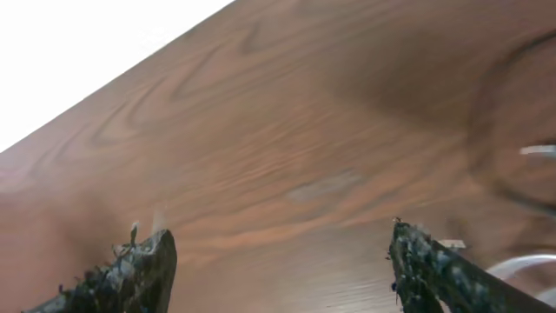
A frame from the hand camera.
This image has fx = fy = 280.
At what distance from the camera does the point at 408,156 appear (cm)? Roughly 26.3 centimetres
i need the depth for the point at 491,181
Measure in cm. Roughly 23.0 centimetres
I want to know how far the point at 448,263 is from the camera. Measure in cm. Roughly 6.8 centimetres
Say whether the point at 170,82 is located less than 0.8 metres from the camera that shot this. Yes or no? Yes
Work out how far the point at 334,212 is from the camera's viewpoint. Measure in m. Roughly 0.284 metres
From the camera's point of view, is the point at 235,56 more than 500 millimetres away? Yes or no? No
